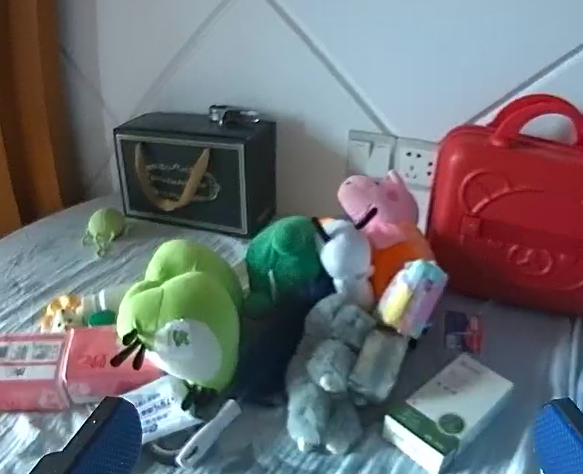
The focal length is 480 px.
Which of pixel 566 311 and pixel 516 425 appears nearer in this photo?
pixel 516 425

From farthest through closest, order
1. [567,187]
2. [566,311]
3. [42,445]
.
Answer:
[566,311] > [567,187] > [42,445]

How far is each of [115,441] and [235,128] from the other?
715 millimetres

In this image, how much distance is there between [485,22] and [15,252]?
0.891 m

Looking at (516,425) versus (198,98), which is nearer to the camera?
(516,425)

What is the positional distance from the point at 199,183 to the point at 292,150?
0.578 feet

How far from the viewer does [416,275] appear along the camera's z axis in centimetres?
51.1

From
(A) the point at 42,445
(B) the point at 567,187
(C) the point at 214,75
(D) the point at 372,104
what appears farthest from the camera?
(C) the point at 214,75

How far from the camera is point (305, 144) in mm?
827

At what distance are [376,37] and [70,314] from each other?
601 mm

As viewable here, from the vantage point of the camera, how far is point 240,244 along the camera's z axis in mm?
808

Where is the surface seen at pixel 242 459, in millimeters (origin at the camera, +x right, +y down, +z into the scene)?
(-52, 220, 438)

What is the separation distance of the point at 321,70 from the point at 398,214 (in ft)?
0.978

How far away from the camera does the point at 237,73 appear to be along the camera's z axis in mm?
811

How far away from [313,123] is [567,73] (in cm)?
42.8

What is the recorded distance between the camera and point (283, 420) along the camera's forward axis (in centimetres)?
48.2

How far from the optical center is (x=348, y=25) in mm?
705

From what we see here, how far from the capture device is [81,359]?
0.486 m

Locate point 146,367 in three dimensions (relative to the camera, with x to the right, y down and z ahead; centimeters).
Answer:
(-15.9, 13.8, 48.8)

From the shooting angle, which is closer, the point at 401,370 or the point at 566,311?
the point at 401,370

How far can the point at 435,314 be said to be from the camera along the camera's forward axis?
60.1cm

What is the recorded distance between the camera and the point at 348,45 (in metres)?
0.721

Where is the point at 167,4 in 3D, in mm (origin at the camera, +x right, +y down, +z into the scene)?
(-237, -431, 794)
